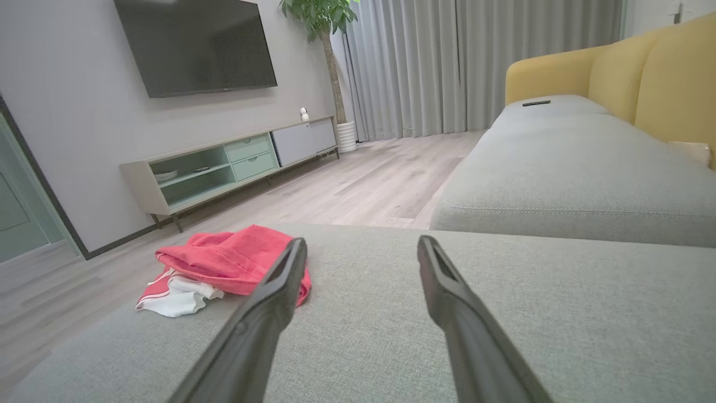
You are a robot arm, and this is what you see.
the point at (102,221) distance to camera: 173.1cm.
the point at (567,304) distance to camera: 23.8cm.
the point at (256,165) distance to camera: 228.8cm.
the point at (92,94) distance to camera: 163.1cm.
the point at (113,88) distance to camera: 172.1cm.
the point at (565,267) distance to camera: 28.9cm.
